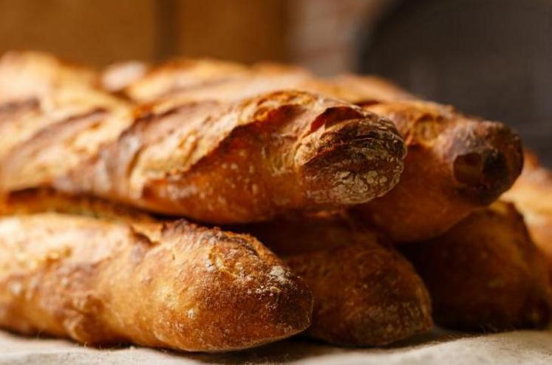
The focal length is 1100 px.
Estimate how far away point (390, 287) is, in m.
0.542
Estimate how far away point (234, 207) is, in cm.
55.3
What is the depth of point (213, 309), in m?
0.503
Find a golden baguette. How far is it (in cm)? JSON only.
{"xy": [426, 128], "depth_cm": 57.6}
